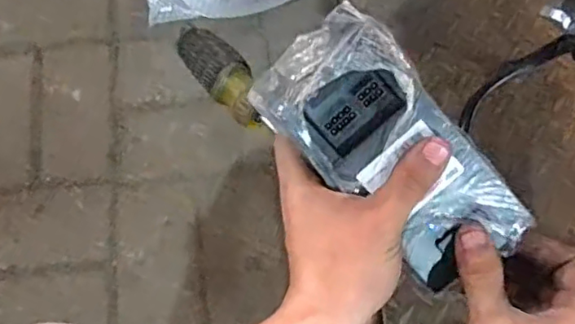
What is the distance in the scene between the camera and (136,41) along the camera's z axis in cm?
85.4

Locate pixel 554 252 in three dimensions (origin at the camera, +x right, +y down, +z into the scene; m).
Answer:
(0.141, 0.048, 0.308)

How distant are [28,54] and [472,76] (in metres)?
0.631

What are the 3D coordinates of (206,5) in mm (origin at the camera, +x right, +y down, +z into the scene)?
(-105, -202, 757)

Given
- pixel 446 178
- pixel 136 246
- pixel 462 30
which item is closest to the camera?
pixel 446 178

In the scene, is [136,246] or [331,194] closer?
[331,194]

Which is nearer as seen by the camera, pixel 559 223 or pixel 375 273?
pixel 375 273

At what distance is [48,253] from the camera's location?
0.743 meters

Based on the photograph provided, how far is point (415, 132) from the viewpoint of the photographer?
11.80 inches

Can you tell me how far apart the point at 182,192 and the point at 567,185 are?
0.509m

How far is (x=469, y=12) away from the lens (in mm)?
857

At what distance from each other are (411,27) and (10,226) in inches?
24.03

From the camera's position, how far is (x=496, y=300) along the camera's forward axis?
282 millimetres

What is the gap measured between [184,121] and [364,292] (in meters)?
0.574

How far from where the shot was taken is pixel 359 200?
30.0 centimetres

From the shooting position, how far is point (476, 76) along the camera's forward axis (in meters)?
0.816

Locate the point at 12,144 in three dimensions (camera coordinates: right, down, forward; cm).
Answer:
(-37.2, -2.4, 80.1)

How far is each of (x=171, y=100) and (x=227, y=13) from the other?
0.147m

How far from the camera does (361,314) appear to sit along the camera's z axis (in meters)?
0.296

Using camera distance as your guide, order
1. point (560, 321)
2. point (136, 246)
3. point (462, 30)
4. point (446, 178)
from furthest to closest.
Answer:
point (462, 30) > point (136, 246) > point (446, 178) > point (560, 321)

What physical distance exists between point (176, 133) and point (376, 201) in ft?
1.834

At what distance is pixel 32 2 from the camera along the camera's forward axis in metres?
0.884

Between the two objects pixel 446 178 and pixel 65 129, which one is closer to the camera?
pixel 446 178
